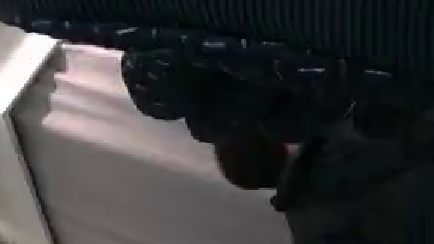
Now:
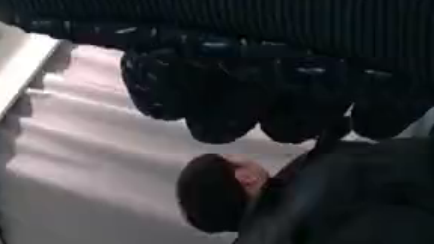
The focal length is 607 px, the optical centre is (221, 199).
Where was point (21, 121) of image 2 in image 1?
[56, 77]
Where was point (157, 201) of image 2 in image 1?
[194, 159]
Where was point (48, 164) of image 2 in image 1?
[84, 121]
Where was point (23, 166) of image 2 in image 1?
[59, 123]
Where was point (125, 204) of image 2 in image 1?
[160, 161]
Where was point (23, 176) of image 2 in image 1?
[59, 133]
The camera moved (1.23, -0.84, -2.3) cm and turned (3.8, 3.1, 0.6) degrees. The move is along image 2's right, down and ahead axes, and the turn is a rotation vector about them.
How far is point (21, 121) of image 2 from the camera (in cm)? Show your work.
Same point in image 1: (56, 77)
Lens distortion: small
With the camera's turn undone = (56, 77) rotated by (-3.8, -3.1, -0.6) degrees = (21, 119)
Disparity in y = 119 - 121 = -2 px, too small to triangulate
Depth ≈ 323.0 cm
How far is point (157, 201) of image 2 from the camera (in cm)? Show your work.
Same point in image 1: (194, 159)
Lens distortion: small
With the camera's turn undone = (194, 159) rotated by (-3.8, -3.1, -0.6) degrees = (161, 200)
Disparity in x = 161 - 157 = 4 px, too small to triangulate
Depth ≈ 308.1 cm
